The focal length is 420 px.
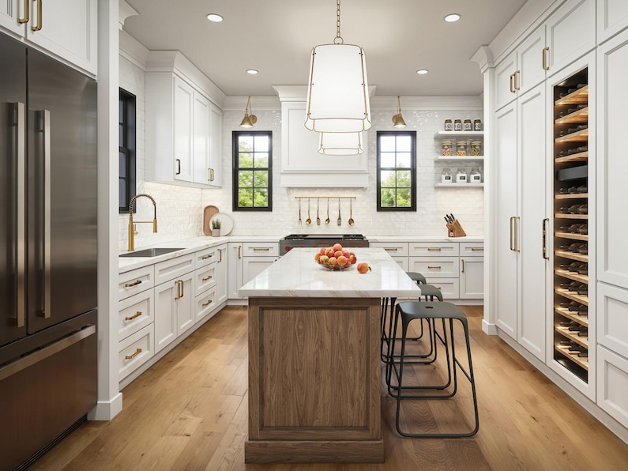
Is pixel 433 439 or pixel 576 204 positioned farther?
pixel 576 204

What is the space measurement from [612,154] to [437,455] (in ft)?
5.81

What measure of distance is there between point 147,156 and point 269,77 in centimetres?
165

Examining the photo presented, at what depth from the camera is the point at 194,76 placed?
15.2 feet

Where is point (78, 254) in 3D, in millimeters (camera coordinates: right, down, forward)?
(-1185, 97, 2226)

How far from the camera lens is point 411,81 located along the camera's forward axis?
4908 millimetres

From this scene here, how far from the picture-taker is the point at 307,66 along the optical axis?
445cm

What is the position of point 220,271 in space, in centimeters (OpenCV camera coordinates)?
(-107, 41, 497)

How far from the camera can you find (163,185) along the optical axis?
4.64 m

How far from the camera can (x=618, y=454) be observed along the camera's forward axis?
1.92 meters

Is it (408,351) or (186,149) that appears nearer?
(408,351)

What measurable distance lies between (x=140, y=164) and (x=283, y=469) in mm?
3190

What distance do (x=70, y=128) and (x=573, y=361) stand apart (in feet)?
10.6

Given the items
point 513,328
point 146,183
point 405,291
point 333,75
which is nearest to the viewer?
point 405,291

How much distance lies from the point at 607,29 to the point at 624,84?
36 cm

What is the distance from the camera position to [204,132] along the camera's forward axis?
5058 mm

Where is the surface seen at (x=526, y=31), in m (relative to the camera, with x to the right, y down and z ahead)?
(1.63, -1.57, 3.09)

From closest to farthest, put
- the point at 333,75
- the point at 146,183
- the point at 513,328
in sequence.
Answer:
1. the point at 333,75
2. the point at 513,328
3. the point at 146,183

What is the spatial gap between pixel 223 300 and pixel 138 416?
263 centimetres

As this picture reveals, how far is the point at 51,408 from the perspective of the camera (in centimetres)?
209

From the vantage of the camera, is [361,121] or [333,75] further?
[361,121]

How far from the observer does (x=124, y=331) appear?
2812mm

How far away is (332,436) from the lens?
1990 mm
